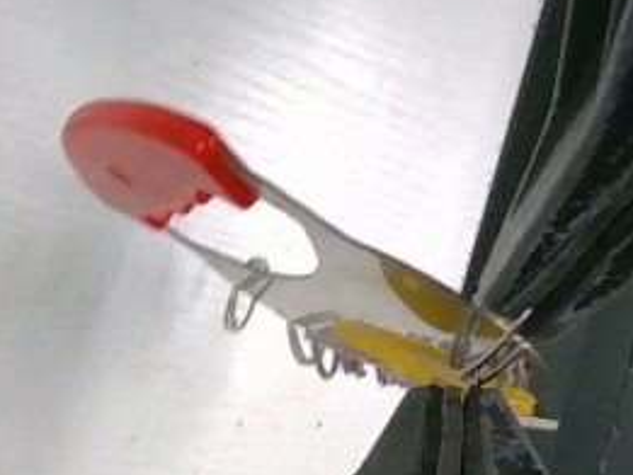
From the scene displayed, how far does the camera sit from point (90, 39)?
33.3cm

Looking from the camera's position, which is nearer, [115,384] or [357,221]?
[115,384]

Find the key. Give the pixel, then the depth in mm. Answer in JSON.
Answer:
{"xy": [418, 355], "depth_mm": 157}

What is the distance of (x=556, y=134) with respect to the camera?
145 mm

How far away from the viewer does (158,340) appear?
34.9 cm

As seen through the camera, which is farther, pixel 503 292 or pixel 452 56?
pixel 452 56

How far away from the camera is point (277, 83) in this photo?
1.173 feet

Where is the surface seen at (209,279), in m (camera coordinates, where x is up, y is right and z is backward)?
(-0.014, -0.033, -0.354)

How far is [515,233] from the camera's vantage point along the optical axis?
142 mm

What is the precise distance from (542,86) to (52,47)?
178 mm

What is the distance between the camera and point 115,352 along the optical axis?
1.129 ft

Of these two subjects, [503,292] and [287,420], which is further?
[287,420]

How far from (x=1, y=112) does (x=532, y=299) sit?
8.88 inches

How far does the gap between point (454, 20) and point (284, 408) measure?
0.494 feet

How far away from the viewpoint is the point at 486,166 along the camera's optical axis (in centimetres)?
39.2

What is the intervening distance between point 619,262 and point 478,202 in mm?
264

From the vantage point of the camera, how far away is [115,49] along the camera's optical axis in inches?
13.24

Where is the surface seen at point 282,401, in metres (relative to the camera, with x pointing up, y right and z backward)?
(-0.057, -0.010, -0.368)
